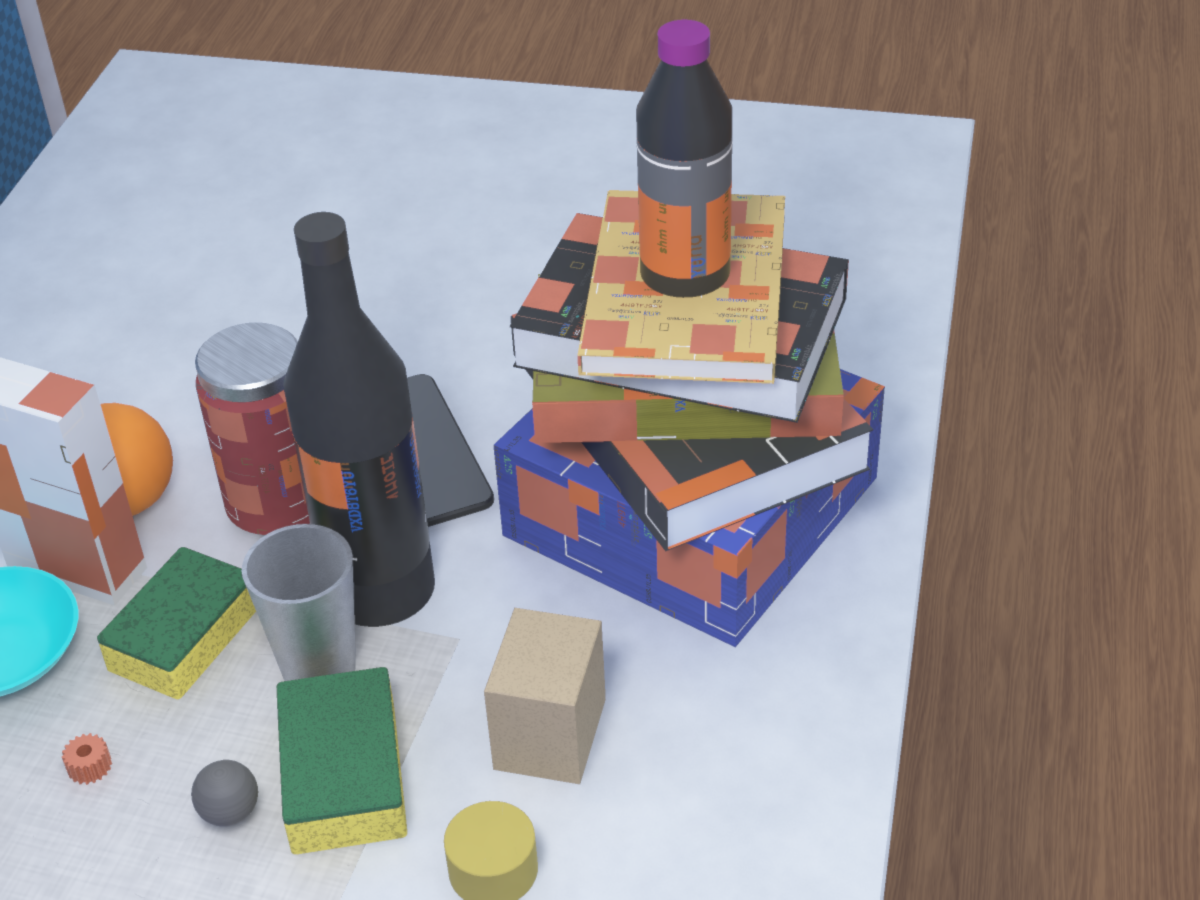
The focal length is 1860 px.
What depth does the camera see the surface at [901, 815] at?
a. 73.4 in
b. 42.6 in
a
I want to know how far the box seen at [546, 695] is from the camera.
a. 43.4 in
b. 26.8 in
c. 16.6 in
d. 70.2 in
a
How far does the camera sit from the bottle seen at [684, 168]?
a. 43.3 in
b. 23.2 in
a
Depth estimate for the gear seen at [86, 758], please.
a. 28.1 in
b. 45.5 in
b
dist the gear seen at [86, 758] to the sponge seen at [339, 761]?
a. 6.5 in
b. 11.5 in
a
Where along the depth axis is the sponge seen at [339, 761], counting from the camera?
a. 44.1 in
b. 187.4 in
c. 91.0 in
a
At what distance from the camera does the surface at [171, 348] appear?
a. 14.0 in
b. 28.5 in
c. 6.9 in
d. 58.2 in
d
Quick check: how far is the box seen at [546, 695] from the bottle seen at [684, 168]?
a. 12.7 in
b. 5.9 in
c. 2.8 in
a
